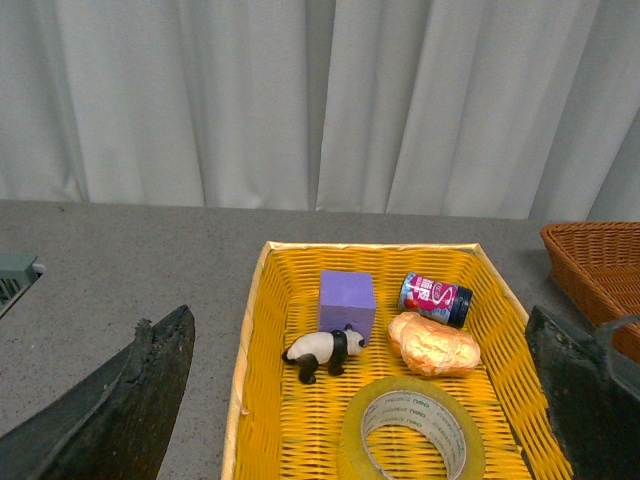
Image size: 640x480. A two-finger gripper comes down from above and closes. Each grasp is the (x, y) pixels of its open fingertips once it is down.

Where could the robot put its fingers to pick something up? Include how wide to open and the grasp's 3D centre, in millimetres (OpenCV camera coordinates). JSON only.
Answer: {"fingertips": [[307, 314], [380, 335]], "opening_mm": 83, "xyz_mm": [25, 85, 431]}

